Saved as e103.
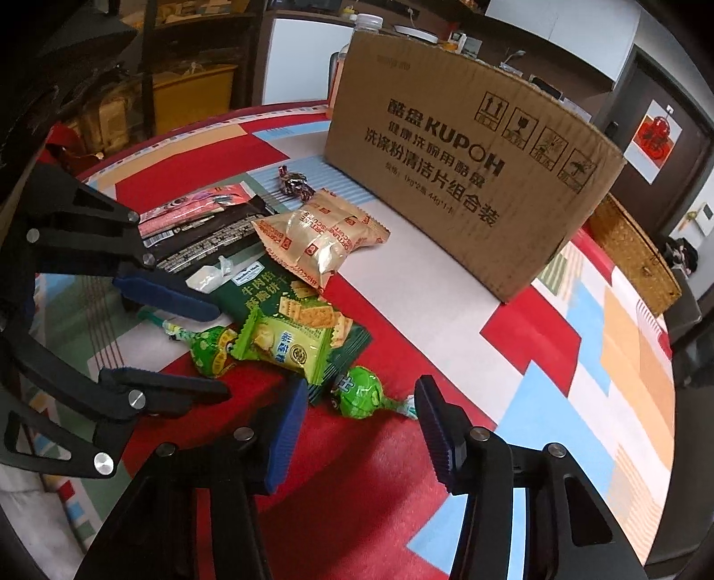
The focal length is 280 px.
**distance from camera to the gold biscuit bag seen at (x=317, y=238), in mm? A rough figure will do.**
Around 152mm

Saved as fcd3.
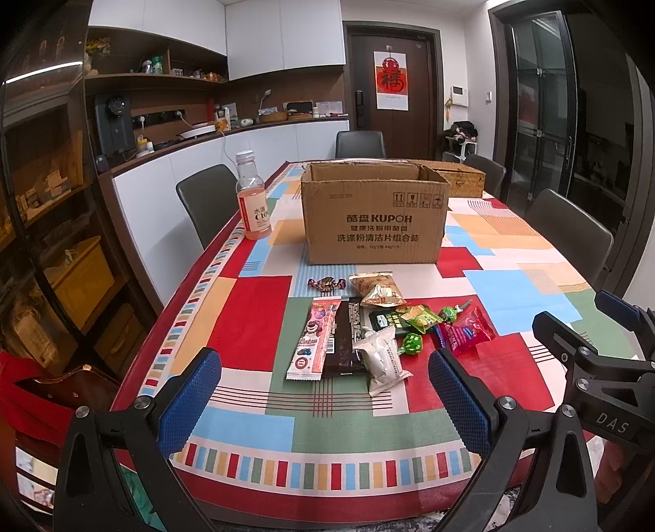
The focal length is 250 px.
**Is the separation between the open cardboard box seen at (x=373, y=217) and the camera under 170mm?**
Nope

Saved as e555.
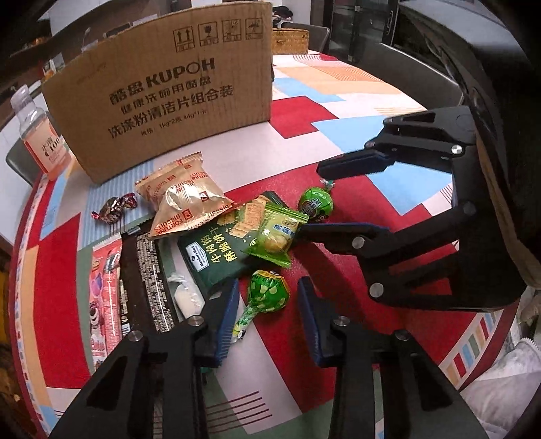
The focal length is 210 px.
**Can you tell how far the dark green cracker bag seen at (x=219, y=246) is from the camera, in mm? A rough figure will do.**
Around 135mm

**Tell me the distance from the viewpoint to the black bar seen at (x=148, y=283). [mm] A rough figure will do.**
Around 116mm

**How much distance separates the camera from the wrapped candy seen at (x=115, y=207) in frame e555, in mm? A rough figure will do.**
Around 150mm

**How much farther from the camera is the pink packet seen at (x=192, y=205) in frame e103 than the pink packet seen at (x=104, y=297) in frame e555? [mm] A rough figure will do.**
55mm

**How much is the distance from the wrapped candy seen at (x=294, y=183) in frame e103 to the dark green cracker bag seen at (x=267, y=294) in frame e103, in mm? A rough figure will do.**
Around 115mm

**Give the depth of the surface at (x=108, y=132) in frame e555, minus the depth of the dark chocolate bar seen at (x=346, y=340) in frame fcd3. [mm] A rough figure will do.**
-143mm

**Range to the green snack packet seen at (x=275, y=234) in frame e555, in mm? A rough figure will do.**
Around 124mm

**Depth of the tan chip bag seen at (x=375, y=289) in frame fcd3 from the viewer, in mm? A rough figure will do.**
Around 324mm

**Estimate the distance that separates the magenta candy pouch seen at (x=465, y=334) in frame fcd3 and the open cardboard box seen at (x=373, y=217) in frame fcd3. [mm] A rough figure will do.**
Around 218mm

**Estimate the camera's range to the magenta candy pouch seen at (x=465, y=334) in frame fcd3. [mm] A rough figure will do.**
Around 260mm

